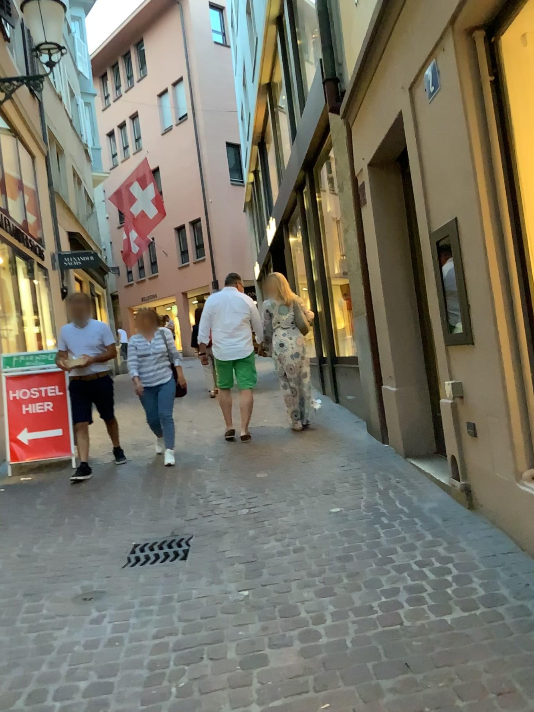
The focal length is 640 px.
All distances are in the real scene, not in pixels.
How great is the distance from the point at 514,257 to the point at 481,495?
1.29 metres

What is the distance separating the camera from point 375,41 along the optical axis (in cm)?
408

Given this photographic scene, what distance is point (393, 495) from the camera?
13.4ft

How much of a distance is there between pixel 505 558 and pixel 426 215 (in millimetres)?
1835

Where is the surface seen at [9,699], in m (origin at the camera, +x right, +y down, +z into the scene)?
(-0.94, 1.25, 2.34)

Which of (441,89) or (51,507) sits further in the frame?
(51,507)

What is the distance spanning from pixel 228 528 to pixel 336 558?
3.08 ft

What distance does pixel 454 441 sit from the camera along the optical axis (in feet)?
12.3

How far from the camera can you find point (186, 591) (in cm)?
308

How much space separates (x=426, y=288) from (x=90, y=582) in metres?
2.48

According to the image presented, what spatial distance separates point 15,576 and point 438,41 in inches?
139

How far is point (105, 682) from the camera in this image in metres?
2.39

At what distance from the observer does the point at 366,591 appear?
2.81 metres

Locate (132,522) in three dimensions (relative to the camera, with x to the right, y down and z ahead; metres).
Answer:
(-0.91, 1.12, 4.32)

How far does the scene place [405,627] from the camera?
8.08ft

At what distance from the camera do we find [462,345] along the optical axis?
3.47m

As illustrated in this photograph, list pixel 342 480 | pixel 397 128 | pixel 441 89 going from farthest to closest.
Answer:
pixel 342 480, pixel 397 128, pixel 441 89

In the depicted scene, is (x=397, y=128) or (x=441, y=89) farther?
(x=397, y=128)

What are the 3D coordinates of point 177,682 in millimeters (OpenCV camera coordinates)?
(-324, 1178, 2334)

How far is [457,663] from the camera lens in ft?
7.20

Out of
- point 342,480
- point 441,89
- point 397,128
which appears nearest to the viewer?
point 441,89

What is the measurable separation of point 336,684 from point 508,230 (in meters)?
2.02
